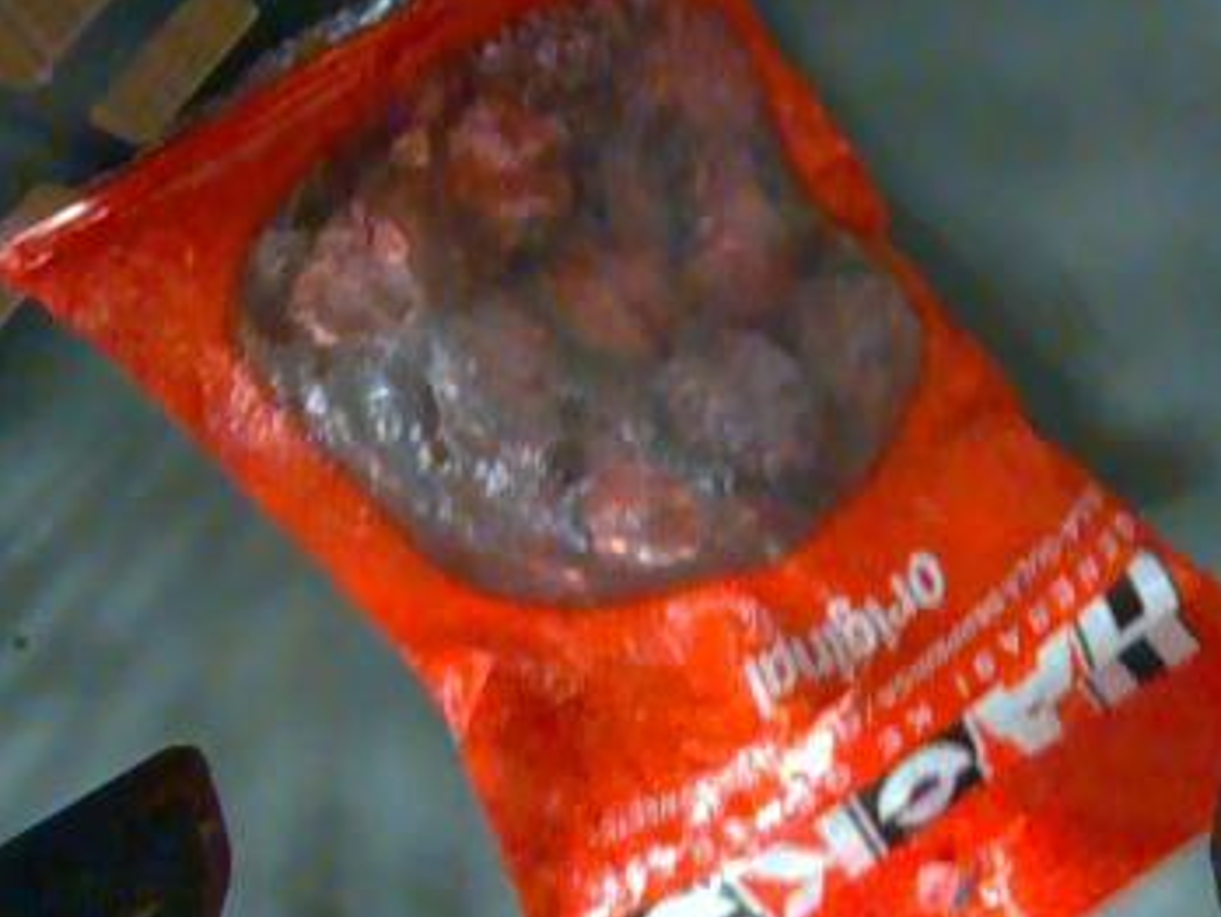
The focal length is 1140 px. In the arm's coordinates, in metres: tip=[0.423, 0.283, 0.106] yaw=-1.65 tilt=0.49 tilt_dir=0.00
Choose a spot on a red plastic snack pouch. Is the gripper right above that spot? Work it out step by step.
Red plastic snack pouch: at (502, 288)
Going straight down, the gripper lands at: (736, 658)
Offset right in the picture ~ -0.033 m
Offset up in the picture ~ 0.052 m
Picture right, in the arm's axes = (cos(yaw), sin(yaw)) = (cos(-1.65), sin(-1.65)) = (-0.079, -0.997)
Picture up, in the arm's axes = (-sin(yaw), cos(yaw)) = (0.997, -0.079)
Move = offset right * picture right + offset up * picture up = -0.033 * (-0.079, -0.997) + 0.052 * (0.997, -0.079) = (0.054, 0.029) m
New position = tip + move = (0.423, 0.283) + (0.054, 0.029) = (0.477, 0.312) m
Distance to move = sqrt(0.054**2 + 0.029**2) = 0.061 m
Lined up (within 0.02 m)? 0.061 >= 0.02, so no
